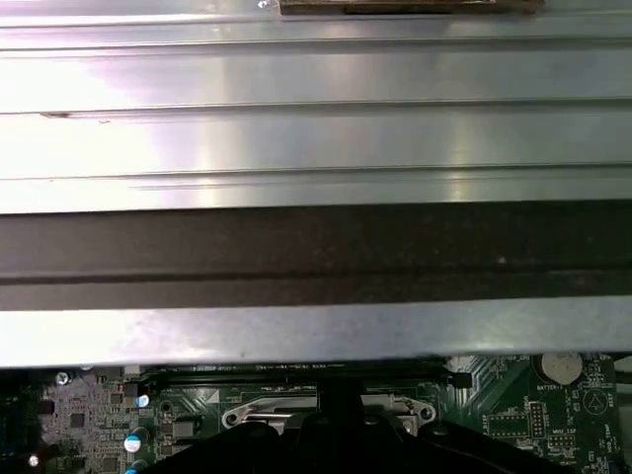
Distance from camera: which is greater, pixel (273, 420) or the case wall at pixel (316, 149)?
=> The case wall at pixel (316, 149).
Using depth, how far is pixel (239, 404) from the case wall at pixel (316, 149) (centimetres)? No need to be exact.
=> 14 cm.
How much distance separates the camera from pixel (64, 382) (centimetres)? No need to be exact.
=> 19 cm.
Does the camera see pixel (146, 29) from a shorter distance than pixel (239, 404)?
=> No.
depth from camera for pixel (185, 107)
Measure in centimetres. No need to be exact.
=> 23 cm.
what is distance of pixel (378, 122) to the camera
Measure in centimetres. No need to be exact.
=> 23 cm.
14 cm: is pixel (307, 56) farther than that from the camera?
=> Yes.
